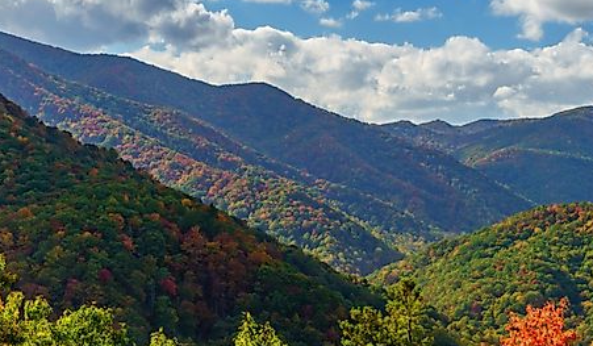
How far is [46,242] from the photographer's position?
200 feet

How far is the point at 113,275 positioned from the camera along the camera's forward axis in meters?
60.8

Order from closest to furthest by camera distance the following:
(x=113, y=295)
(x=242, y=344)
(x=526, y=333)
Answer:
(x=242, y=344)
(x=526, y=333)
(x=113, y=295)

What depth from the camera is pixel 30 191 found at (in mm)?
72180

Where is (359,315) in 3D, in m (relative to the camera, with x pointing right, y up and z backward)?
(4.02, -9.00, -43.91)

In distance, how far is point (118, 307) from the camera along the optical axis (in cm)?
5574

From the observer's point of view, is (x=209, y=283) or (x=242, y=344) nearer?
(x=242, y=344)

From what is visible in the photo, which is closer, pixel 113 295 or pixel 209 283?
pixel 113 295

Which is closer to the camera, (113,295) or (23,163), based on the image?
(113,295)

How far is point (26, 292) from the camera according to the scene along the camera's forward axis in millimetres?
53833

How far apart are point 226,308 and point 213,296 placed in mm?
1853

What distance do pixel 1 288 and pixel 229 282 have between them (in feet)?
169

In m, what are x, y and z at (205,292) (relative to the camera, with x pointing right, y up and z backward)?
(-8.60, -11.45, -67.15)

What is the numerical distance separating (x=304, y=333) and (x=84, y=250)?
20.4m

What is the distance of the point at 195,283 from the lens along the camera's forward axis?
66788 millimetres

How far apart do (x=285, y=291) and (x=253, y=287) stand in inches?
129

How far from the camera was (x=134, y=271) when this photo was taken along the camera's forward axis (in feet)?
203

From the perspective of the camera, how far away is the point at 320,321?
65140 millimetres

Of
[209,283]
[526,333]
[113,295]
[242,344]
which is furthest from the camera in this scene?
[209,283]

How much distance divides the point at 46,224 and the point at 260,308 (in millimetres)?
20714

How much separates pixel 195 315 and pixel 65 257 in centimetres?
1226

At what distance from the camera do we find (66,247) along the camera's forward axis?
60989mm

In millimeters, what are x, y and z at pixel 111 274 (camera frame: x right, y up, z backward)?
(-15739, -8662, -60462)
